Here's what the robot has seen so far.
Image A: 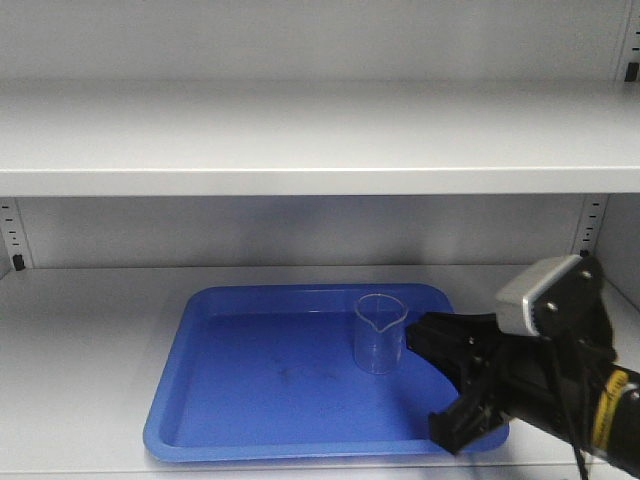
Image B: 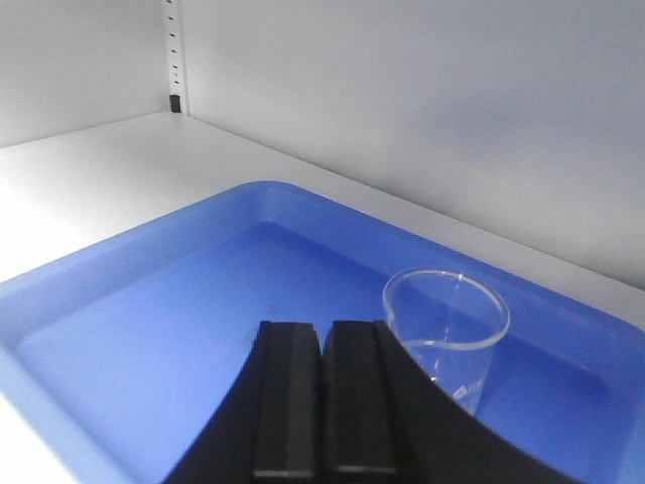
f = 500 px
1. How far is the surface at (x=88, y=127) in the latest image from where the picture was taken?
625 millimeters
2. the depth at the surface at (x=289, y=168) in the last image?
552 millimeters
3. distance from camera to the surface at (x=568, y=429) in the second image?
272 millimeters
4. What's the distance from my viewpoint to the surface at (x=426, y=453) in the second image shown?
65 millimeters
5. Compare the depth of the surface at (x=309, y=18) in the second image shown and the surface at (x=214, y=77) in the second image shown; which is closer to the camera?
The surface at (x=309, y=18) in the second image shown
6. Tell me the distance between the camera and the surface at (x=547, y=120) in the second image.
406 millimeters
